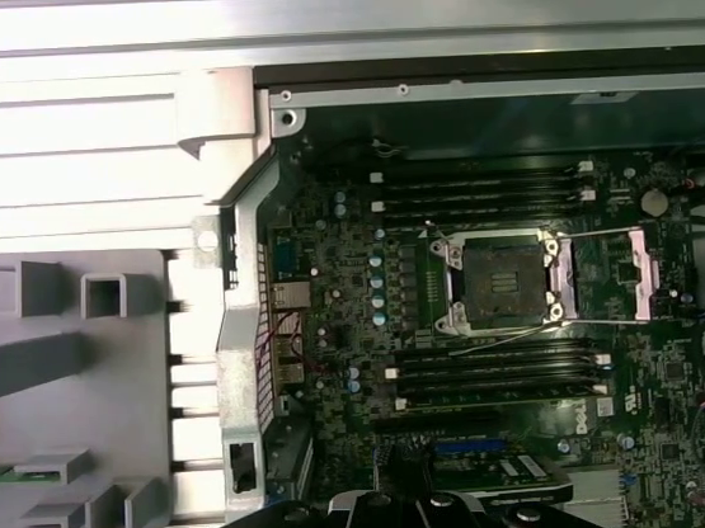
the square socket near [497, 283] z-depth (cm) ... 35.7
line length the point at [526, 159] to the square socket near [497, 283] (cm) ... 9.3
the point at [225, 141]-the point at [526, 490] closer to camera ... point at [225, 141]
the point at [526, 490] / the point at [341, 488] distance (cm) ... 13.3
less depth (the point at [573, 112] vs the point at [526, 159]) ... point at [573, 112]
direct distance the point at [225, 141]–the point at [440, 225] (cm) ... 18.7
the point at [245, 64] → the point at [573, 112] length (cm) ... 24.9
